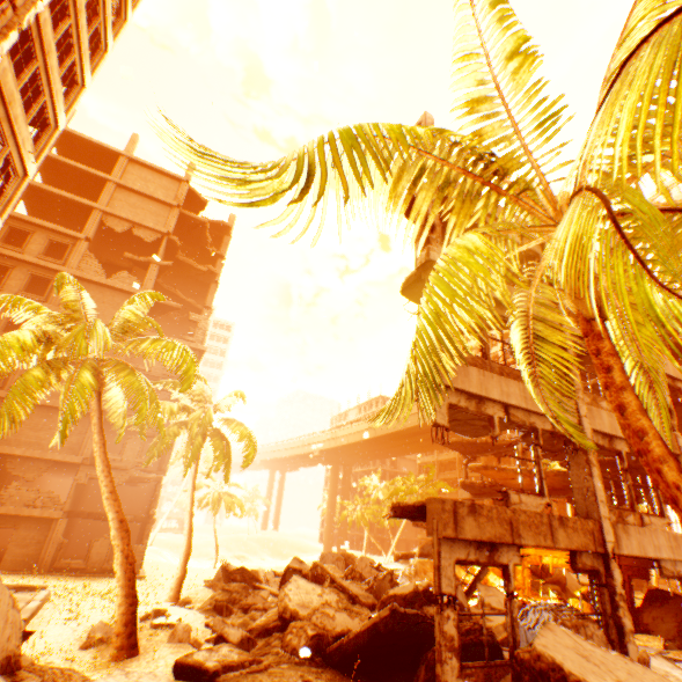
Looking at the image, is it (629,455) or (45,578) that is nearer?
(629,455)

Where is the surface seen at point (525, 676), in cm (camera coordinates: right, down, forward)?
(280, 513, 557)

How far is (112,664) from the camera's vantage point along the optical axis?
8.39 m

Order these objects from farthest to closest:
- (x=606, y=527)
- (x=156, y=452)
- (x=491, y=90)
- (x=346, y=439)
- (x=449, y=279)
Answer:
1. (x=346, y=439)
2. (x=156, y=452)
3. (x=606, y=527)
4. (x=491, y=90)
5. (x=449, y=279)

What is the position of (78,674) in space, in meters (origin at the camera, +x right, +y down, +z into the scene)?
(-4.82, 6.12, 6.60)

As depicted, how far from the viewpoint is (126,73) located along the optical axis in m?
7.44

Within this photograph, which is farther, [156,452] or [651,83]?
[156,452]

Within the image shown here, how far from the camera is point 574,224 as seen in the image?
252 centimetres

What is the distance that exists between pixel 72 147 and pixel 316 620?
39.2 m

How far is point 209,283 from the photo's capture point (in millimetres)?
37046

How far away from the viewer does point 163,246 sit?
30.9 metres

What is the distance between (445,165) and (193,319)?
2887cm

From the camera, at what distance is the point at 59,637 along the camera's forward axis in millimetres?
10005

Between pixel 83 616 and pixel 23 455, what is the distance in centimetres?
1457

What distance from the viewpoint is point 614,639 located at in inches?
308

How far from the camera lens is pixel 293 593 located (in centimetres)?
1102

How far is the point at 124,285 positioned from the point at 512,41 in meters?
30.3

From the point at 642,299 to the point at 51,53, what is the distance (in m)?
20.2

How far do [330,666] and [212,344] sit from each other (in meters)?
74.5

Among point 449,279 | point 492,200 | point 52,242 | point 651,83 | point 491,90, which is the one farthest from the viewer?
point 52,242

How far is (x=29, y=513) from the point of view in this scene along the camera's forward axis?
20.6m

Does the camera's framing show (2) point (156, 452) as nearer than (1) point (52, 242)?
Yes

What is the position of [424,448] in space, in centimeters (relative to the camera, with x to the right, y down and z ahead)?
(1316, 1715, 5848)
